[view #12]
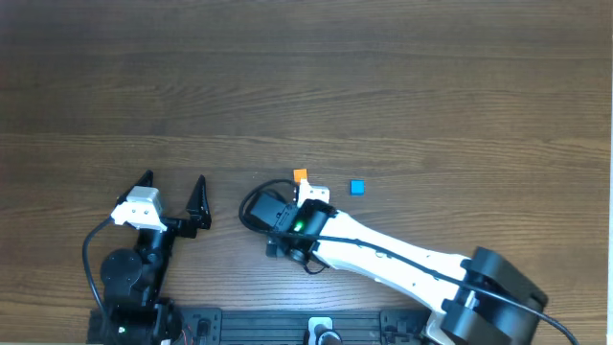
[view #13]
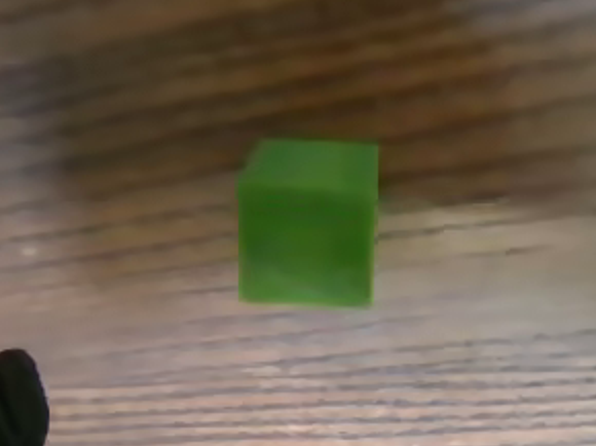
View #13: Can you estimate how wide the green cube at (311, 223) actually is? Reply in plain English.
Close to 1.0 in.
